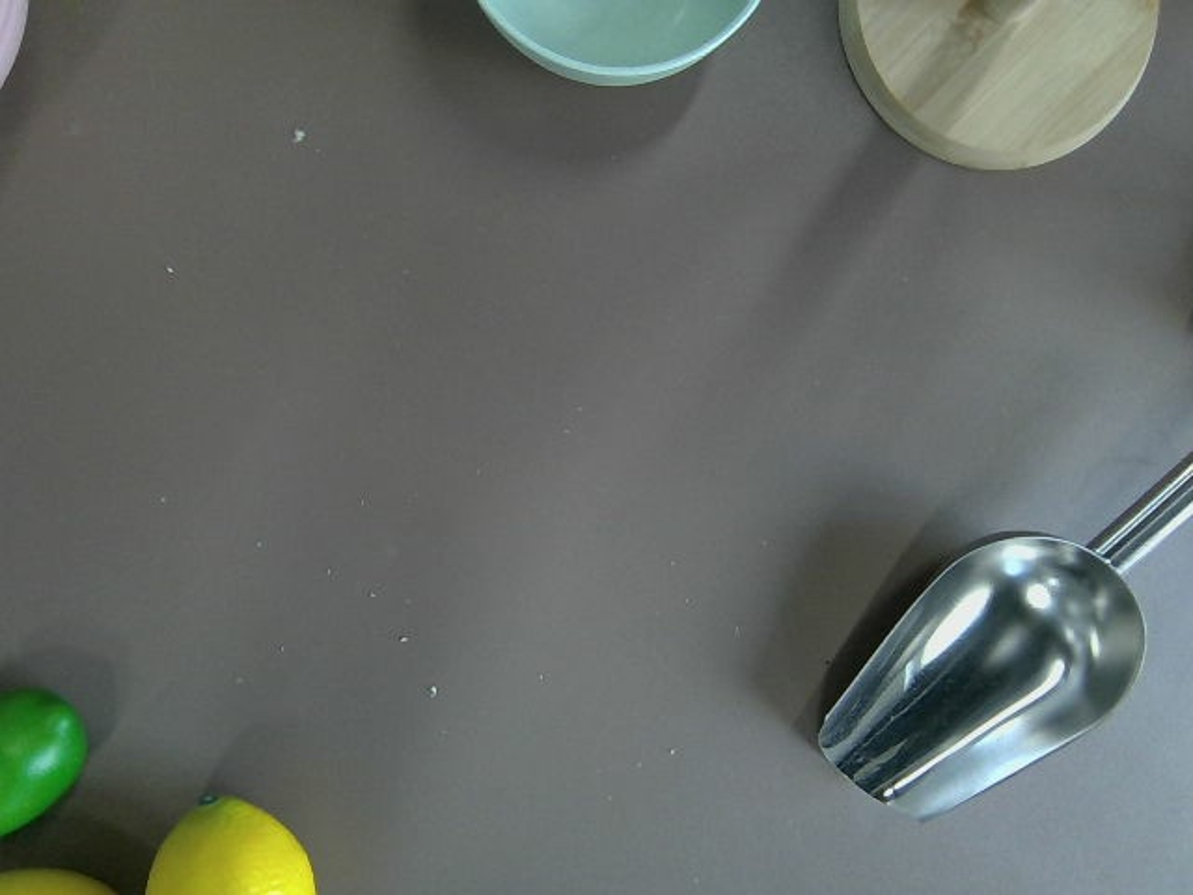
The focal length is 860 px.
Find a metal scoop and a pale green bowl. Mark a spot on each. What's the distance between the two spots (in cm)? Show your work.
Metal scoop: pixel (1016, 651), depth ≈ 38.6 cm
Pale green bowl: pixel (593, 41), depth ≈ 38.3 cm
Difference in the image plane ≈ 33.1 cm
Depth difference = 38.6 - 38.3 = 0.3 cm
Straight-line distance = √(difference in the image plane² + depth difference²) = √(33.1² + 0.3²) = 33.1 cm
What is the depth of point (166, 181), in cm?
38.1
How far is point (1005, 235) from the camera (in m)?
0.403
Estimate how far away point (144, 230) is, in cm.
38.0
